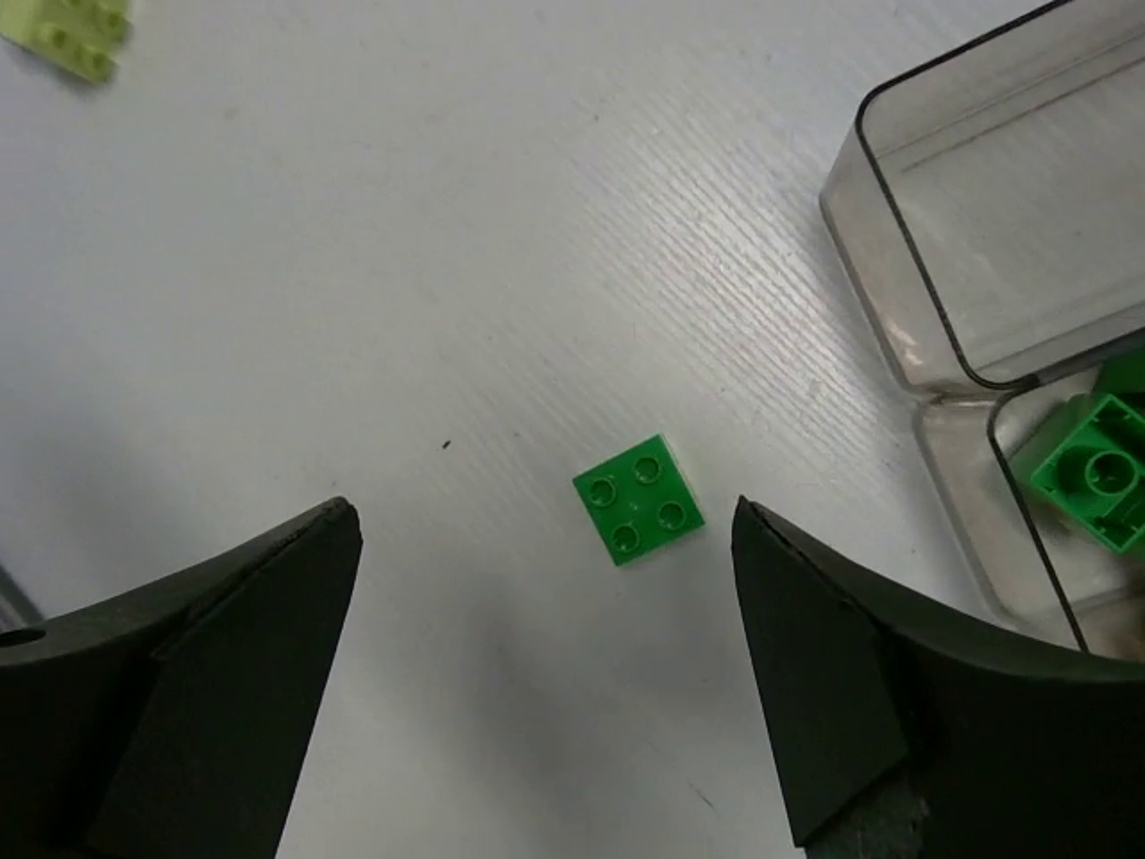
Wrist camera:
The actual distance between the yellow-green lego at (77, 34) and the dark green lego at (637, 500) is close to 266mm.
The width of the dark green lego at (637, 500) is 31mm.
Between the dark green lego at (637, 500) and the yellow-green lego at (77, 34), the nearer to the camera turns out to be the dark green lego.
